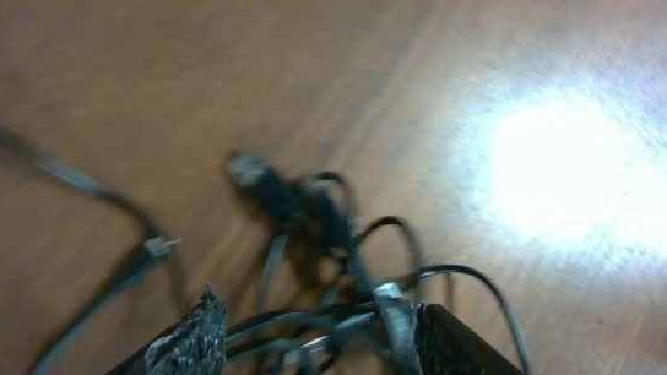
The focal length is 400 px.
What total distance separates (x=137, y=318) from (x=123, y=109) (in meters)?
0.085

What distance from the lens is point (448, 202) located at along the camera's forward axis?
0.632ft

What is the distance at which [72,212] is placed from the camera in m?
0.156

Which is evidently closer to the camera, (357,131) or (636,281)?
(357,131)

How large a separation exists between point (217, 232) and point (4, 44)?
11.1cm

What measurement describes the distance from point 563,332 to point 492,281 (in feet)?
0.164

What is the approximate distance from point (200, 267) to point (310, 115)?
8.1 cm

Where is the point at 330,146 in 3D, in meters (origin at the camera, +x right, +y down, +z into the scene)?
(-0.001, -0.019, 0.180)

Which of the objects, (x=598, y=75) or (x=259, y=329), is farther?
(x=598, y=75)

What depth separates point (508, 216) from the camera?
7.86 inches

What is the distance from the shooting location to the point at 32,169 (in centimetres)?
15.3

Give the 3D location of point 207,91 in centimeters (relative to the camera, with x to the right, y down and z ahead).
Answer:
(-5.4, -4.1, 16.9)

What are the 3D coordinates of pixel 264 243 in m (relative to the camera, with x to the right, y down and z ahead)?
(-0.030, 0.024, 0.172)

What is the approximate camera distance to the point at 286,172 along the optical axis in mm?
176

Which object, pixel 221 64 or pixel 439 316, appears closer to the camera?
pixel 439 316

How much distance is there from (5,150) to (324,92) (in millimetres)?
129

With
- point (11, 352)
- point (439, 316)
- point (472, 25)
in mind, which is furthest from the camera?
point (472, 25)

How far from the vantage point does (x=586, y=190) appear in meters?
0.211

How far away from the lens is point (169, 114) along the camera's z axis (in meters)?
0.165

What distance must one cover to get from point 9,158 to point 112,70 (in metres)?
0.052

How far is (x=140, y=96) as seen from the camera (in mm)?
163

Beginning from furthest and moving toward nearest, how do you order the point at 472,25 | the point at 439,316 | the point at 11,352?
the point at 472,25
the point at 11,352
the point at 439,316

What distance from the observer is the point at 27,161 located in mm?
153
